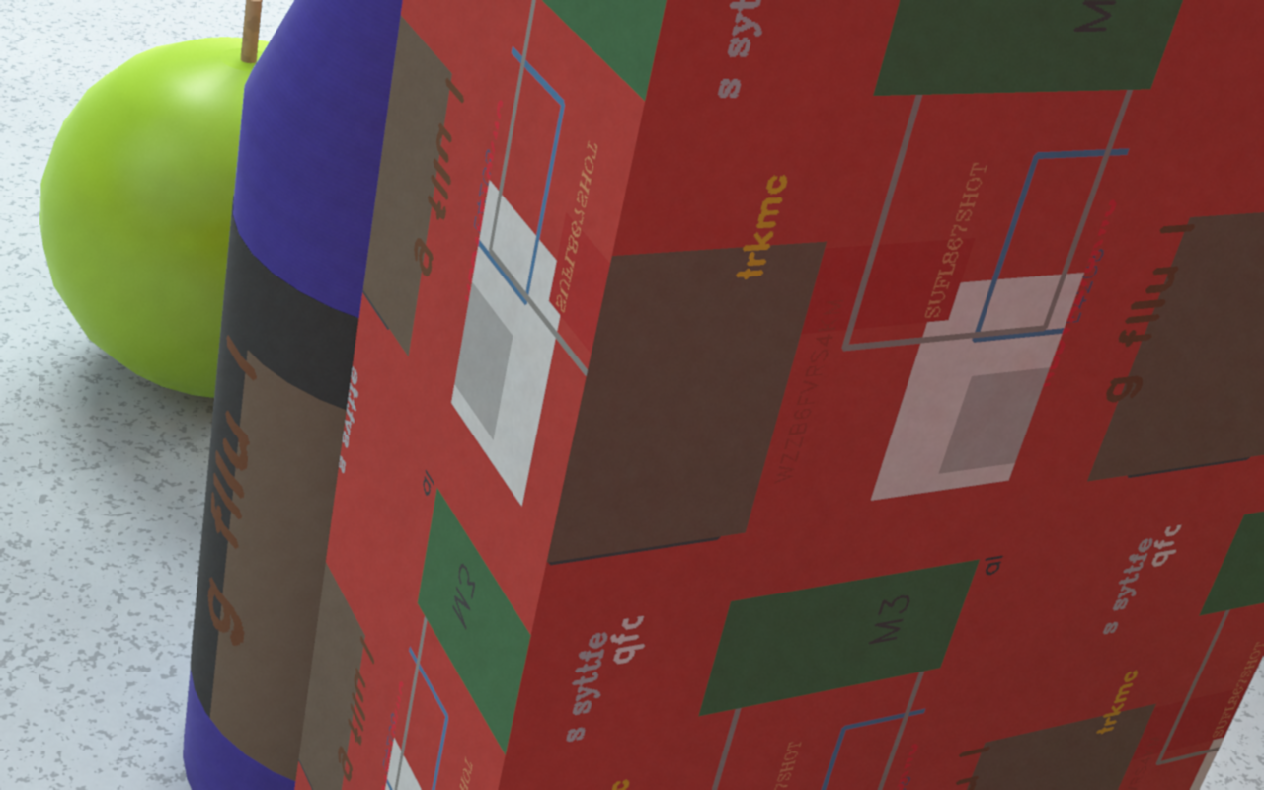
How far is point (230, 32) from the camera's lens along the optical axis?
437 millimetres

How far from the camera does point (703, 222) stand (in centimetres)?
13.6

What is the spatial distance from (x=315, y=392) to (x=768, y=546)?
59 mm

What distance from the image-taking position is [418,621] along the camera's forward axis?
173mm

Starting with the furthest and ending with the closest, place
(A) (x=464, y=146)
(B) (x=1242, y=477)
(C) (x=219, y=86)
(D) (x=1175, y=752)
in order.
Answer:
(C) (x=219, y=86) → (D) (x=1175, y=752) → (B) (x=1242, y=477) → (A) (x=464, y=146)

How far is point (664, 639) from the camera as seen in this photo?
159 millimetres

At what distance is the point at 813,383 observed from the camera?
15.0 centimetres

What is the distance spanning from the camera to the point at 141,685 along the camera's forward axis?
0.252m

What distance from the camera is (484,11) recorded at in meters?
0.148

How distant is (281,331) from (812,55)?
0.082 meters

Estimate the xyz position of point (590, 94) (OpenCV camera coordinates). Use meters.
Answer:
(-0.003, -0.021, 0.134)

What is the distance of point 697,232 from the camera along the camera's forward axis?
136 mm

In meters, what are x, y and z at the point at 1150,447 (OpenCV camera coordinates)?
(0.048, 0.005, 0.175)

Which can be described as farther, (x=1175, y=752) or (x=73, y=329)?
(x=73, y=329)

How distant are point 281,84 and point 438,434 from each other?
0.046 meters

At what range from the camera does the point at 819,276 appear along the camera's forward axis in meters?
0.144

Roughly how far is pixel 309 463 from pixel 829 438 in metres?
0.067

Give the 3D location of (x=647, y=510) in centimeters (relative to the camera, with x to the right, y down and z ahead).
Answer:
(0.1, 0.9, 15.0)

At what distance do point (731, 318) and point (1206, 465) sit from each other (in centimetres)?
6.2

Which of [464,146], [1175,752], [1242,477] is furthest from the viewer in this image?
[1175,752]

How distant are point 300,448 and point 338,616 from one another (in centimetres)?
1.9
